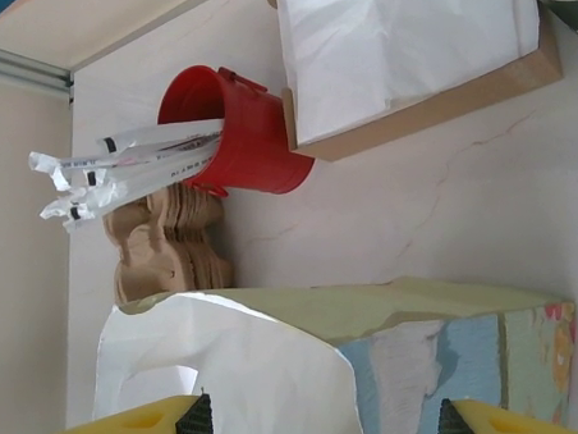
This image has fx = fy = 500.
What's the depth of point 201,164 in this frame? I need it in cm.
40.6
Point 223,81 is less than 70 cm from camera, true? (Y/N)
Y
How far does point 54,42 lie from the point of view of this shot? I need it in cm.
79.0
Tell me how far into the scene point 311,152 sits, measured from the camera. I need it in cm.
43.8
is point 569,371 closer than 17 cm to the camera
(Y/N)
N
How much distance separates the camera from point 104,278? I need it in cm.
72.5
